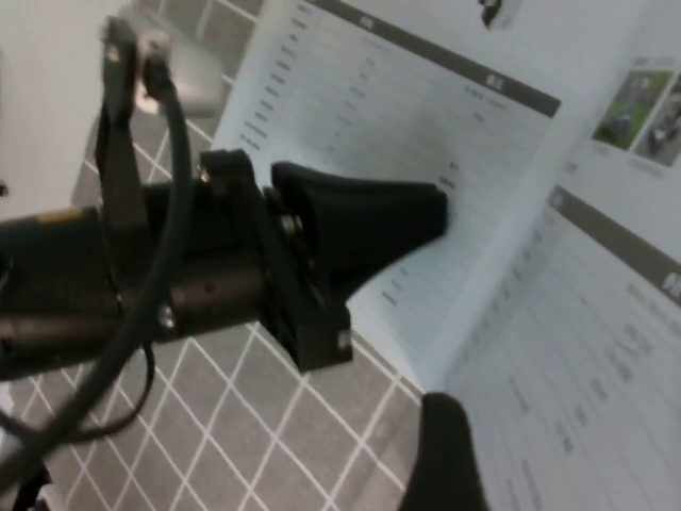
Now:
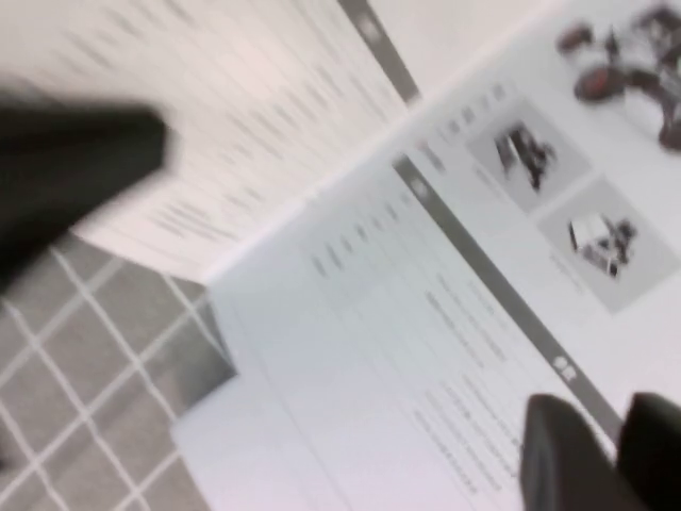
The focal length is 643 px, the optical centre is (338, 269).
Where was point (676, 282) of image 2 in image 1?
out of view
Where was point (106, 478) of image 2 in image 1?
out of view
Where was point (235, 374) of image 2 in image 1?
hidden
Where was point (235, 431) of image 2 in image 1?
hidden
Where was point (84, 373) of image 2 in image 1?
[320, 459]
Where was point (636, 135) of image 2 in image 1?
out of view
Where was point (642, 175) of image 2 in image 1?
out of view
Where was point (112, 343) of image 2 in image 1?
[336, 426]
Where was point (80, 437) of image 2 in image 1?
out of view
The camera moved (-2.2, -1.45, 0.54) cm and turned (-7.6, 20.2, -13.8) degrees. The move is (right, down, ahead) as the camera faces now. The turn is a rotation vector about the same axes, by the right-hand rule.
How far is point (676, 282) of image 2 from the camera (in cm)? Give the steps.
Match in image 1: out of view, so can't triangulate
Depth ≈ 22.8 cm
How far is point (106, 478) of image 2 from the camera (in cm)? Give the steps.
Match in image 1: out of view, so can't triangulate
Depth ≈ 31.4 cm
